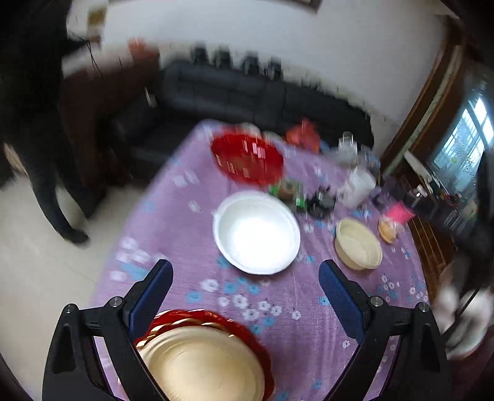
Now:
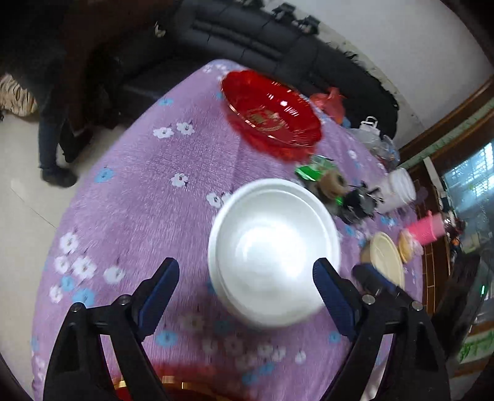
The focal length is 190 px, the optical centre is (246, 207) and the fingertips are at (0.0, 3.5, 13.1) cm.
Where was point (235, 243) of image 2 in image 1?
[229, 236]
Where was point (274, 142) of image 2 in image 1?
[249, 177]
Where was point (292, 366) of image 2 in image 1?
[290, 321]
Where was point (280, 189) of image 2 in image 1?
[252, 200]
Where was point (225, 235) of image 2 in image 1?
[222, 231]
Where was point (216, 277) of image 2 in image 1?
[222, 255]
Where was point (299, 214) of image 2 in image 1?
[268, 214]
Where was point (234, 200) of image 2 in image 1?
[224, 210]
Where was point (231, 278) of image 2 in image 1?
[230, 256]
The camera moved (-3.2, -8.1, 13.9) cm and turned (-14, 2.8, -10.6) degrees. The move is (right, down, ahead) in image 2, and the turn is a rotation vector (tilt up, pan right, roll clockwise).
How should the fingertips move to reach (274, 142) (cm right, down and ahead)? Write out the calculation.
In image 1: (249, 177)
Lens distortion: small
Corrected for the turn = (249, 177) rotated by (14, -2.8, 10.6) degrees = (250, 127)
Disparity in x = 250 - 274 = -24 px
Pixels from centre = 250 - 246 = 4 px
Depth = (focal length * move right - pixels from centre * move ahead) / disparity = (190 * (-3.2) - 4 * 13.9) / (-24) = (-608 - 55.6) / (-24) = -663.6 / (-24) = 27.7 cm
Right of the camera ~ 4.3 cm
Down from the camera ~ -9.9 cm
Offset = (right, down, depth) - fingertips = (4.3, -9.9, 27.7) - (0.0, 3.5, 13.1) = (4.3, -13.4, 14.6) cm
Would the fingertips close on that exact spot? no
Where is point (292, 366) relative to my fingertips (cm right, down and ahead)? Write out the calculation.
In image 1: (290, 321)
Lens distortion: too large to triangulate
Depth ~ 18.5 cm
Right of the camera ~ 6.3 cm
Down from the camera ~ 21.6 cm
Offset = (right, down, depth) - fingertips = (6.3, 21.6, 18.5) - (0.0, 3.5, 13.1) = (6.3, 18.1, 5.4) cm
Would the fingertips close on that exact spot? no
